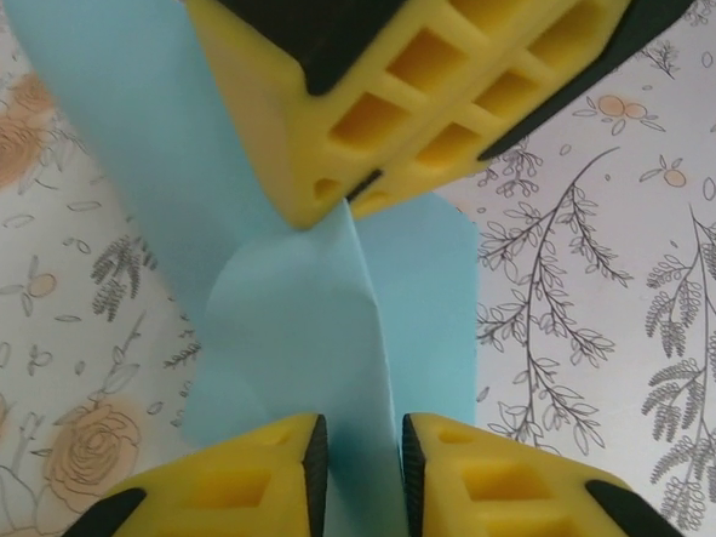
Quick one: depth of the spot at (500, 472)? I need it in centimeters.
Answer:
Approx. 7.2 centimeters.
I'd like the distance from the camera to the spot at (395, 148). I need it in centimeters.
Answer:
Approx. 7.3 centimeters.
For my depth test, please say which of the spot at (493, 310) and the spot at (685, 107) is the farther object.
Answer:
The spot at (685, 107).
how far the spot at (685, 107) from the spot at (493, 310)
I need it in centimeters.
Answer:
Approx. 13.4 centimeters.
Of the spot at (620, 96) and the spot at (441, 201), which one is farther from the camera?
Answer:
The spot at (620, 96).
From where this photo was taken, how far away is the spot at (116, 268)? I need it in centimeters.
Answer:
Approx. 16.8 centimeters.
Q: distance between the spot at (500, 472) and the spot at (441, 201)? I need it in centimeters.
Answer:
Approx. 11.9 centimeters.
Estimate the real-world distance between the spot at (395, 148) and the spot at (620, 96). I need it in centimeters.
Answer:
Approx. 17.9 centimeters.
